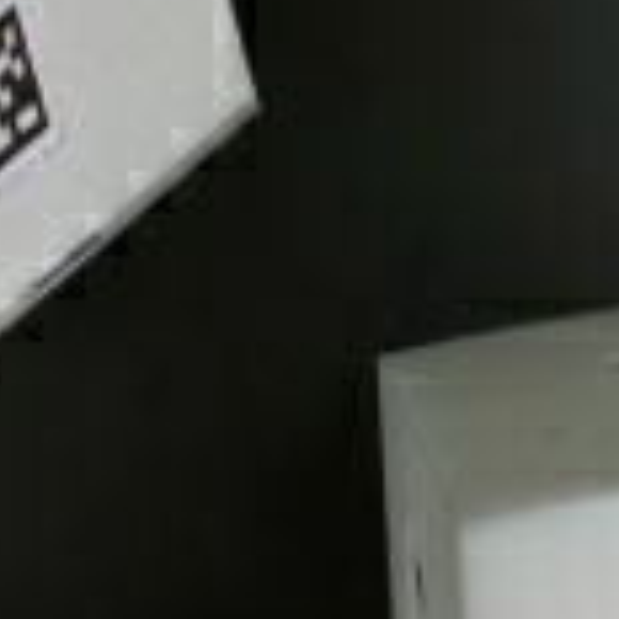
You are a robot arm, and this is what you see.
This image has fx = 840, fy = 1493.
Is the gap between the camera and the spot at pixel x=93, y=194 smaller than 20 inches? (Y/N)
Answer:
Y
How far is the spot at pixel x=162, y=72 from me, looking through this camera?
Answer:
approx. 9 inches
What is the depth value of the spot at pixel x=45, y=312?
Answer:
approx. 10 inches
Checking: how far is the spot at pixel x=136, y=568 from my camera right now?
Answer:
approx. 10 inches
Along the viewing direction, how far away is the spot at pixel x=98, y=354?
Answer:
approx. 10 inches
